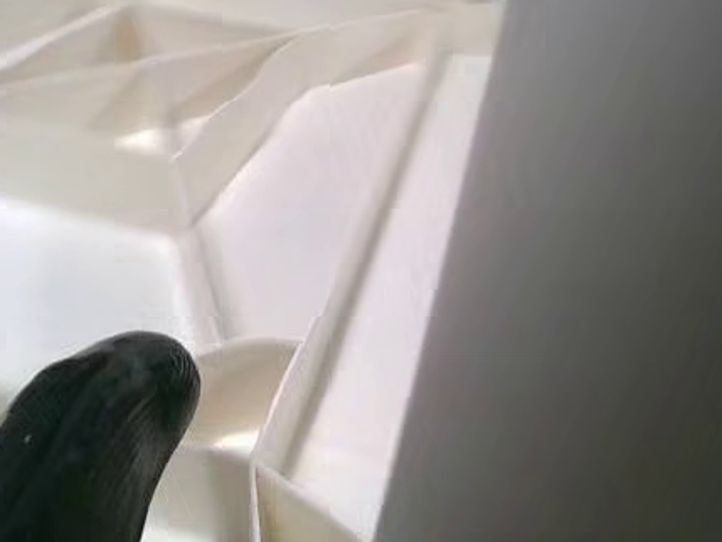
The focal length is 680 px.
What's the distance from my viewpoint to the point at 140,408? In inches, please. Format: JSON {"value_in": 3.3}
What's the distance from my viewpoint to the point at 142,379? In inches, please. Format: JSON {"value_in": 3.5}
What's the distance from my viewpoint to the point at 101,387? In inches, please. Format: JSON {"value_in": 3.2}
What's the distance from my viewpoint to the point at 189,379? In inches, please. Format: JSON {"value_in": 4.0}
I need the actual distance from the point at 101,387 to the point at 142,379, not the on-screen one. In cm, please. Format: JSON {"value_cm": 1.0}
